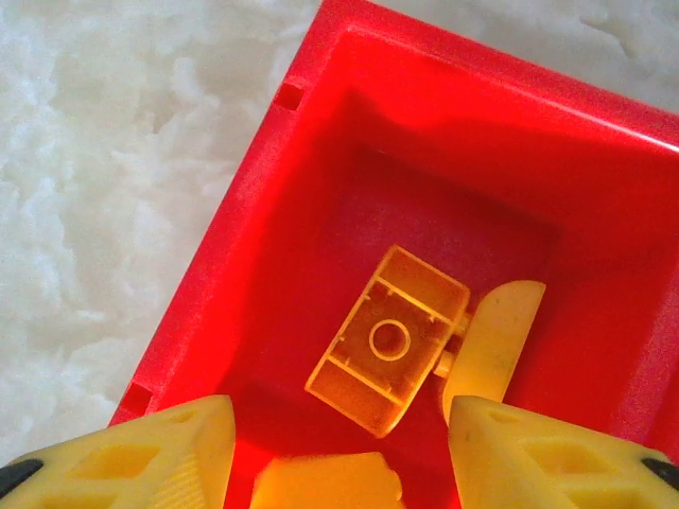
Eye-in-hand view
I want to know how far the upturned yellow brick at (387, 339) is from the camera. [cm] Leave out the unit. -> 15.9
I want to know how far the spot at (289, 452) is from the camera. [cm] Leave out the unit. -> 17.5
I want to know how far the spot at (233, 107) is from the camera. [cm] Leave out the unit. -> 20.0
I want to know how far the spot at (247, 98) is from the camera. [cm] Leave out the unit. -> 20.0
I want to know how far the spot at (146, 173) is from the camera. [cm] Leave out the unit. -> 19.9
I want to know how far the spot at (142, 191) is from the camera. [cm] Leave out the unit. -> 19.8
